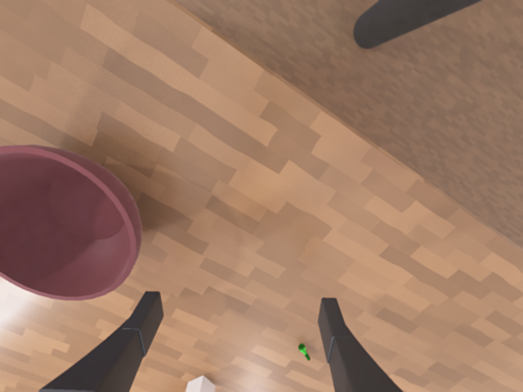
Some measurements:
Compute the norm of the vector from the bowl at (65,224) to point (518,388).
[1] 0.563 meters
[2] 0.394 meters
2
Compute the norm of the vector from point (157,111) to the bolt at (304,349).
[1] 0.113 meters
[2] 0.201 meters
2
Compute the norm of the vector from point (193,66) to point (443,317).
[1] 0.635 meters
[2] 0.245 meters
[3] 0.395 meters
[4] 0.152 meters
2
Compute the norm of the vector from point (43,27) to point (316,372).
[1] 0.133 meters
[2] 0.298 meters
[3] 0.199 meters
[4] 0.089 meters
2
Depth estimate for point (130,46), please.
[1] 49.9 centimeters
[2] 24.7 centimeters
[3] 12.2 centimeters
3
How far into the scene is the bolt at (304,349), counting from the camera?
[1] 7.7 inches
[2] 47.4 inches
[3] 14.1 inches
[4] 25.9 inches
1
